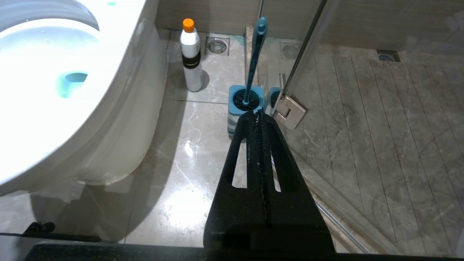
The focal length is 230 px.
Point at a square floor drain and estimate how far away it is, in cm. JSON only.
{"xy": [216, 47], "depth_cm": 94.5}
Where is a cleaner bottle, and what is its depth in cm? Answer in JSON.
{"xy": [189, 35], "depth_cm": 65.4}
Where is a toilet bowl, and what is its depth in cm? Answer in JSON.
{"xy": [84, 59], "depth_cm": 55.8}
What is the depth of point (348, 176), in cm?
72.6
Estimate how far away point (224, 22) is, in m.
0.936
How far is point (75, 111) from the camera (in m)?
0.347
